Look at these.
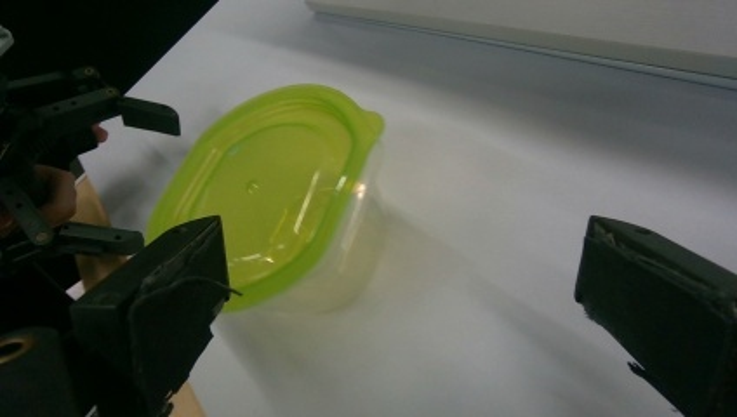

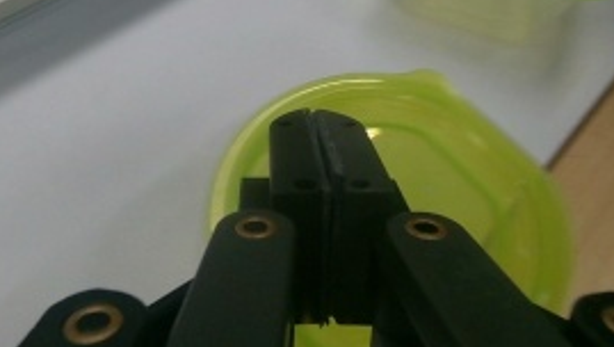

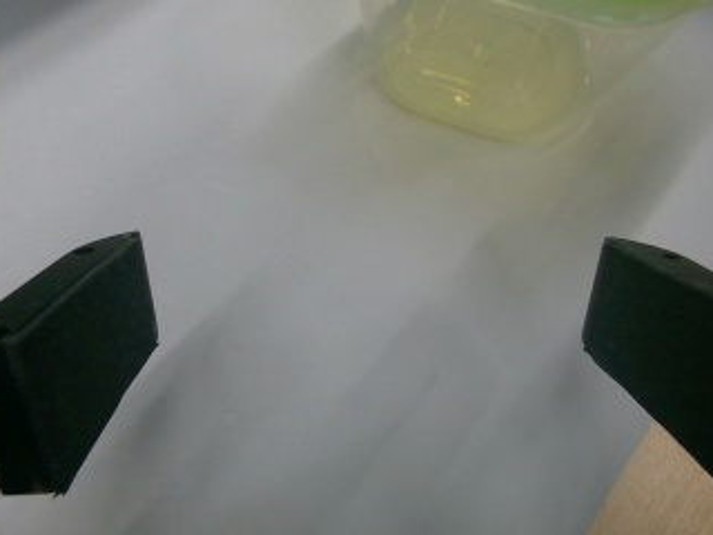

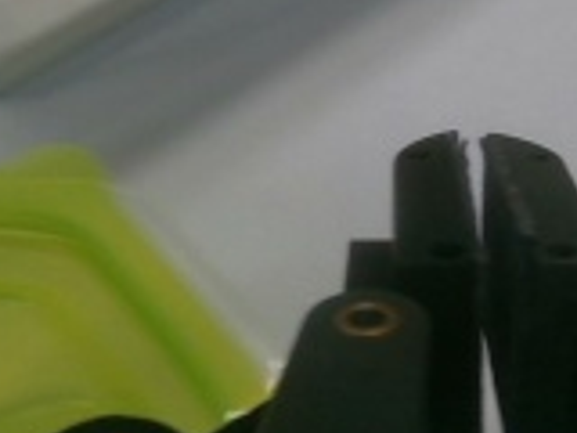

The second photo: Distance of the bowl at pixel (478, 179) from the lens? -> In camera coordinates, the bowl at pixel (478, 179) has a depth of 22.2 cm.
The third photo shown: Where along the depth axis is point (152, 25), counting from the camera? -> The camera is separated from point (152, 25) by 15.5 cm.
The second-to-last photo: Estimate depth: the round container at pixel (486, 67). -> In camera coordinates, the round container at pixel (486, 67) has a depth of 15.8 cm.
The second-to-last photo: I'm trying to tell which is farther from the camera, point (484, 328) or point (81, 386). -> Of point (484, 328) and point (81, 386), the camera is farther from point (484, 328).
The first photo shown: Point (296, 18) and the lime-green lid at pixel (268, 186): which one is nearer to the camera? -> Out of point (296, 18) and the lime-green lid at pixel (268, 186), closest to the camera is the lime-green lid at pixel (268, 186).
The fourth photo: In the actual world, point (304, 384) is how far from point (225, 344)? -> The segment joining point (304, 384) and point (225, 344) has a length of 11.1 cm.
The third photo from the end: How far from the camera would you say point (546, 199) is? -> Point (546, 199) sits 21.7 cm from the camera.
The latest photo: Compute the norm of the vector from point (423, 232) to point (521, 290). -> Between point (423, 232) and point (521, 290), the distance is 1.3 cm.
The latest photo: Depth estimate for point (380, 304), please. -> The depth of point (380, 304) is 7.9 cm.
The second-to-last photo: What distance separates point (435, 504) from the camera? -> From the look of it, point (435, 504) is 10.5 cm from the camera.
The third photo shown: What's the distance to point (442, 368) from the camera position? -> Point (442, 368) sits 11.7 cm from the camera.
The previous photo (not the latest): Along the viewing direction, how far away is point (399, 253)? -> Seen from the camera, point (399, 253) lies at a depth of 12.9 cm.
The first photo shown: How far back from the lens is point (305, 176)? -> Point (305, 176) appears at a camera distance of 15.7 cm.
